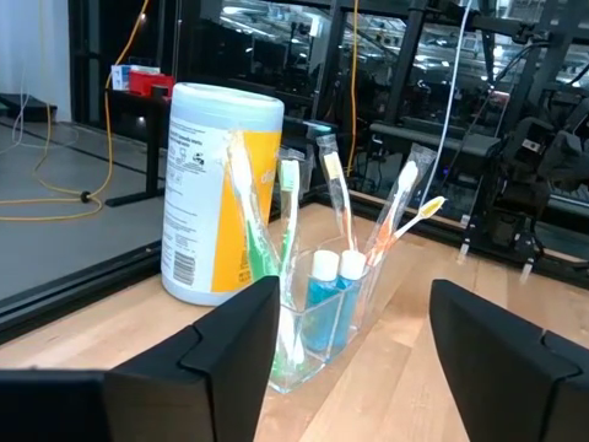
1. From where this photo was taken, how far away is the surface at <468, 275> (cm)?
About 60.7 centimetres.
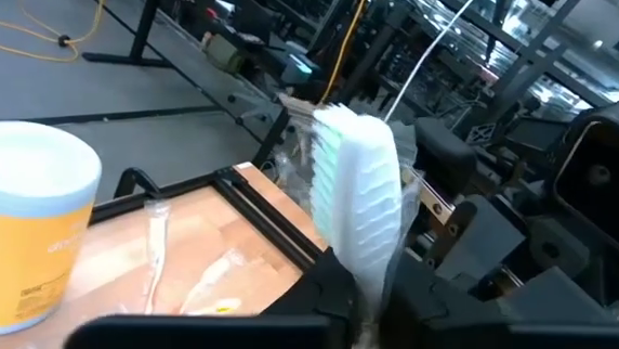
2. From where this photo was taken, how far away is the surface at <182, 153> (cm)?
About 233.8 centimetres.
